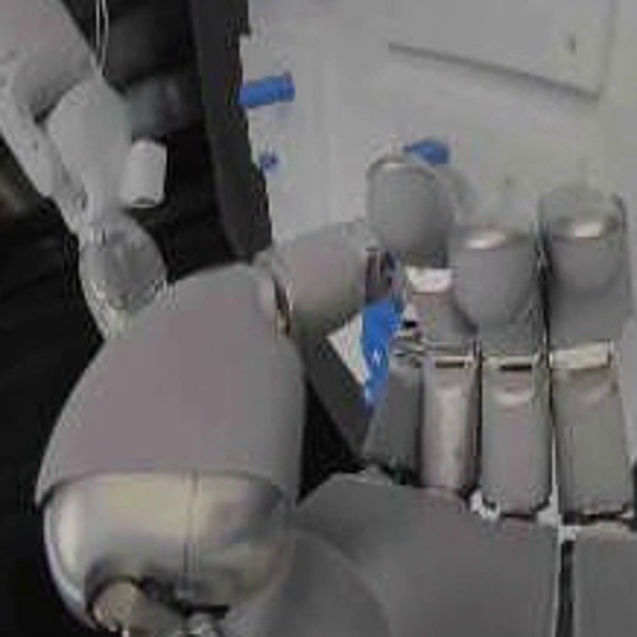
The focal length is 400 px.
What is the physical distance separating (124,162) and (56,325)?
940mm

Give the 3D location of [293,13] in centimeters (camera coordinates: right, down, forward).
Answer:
(-2.0, -17.2, 24.5)

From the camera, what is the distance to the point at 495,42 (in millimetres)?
115

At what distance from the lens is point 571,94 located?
104 millimetres

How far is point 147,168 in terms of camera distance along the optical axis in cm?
35.0

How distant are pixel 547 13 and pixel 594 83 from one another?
0.078 ft

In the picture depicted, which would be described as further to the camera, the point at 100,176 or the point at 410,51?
the point at 100,176

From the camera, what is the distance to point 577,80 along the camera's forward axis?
94mm

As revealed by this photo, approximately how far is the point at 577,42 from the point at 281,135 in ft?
0.798

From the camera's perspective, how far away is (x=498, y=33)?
112 mm

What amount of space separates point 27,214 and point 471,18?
1.445m

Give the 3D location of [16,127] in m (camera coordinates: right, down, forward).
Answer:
(-0.287, -0.131, 0.291)

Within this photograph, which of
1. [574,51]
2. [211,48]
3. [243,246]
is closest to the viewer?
[574,51]

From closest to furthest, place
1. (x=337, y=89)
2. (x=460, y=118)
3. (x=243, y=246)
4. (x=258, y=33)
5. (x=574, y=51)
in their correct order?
(x=574, y=51) < (x=460, y=118) < (x=337, y=89) < (x=258, y=33) < (x=243, y=246)

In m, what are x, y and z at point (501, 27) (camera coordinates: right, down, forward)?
(0.062, -0.079, 0.110)

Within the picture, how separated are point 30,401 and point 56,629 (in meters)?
0.510

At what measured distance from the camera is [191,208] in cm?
141.9

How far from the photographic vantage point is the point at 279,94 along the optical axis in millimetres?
250

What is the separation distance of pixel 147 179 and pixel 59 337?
91.4cm

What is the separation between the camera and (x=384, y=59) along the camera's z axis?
0.179 meters

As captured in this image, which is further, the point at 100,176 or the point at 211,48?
the point at 211,48

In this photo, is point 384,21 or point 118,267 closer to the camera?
point 384,21

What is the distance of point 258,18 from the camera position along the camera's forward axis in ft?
0.984
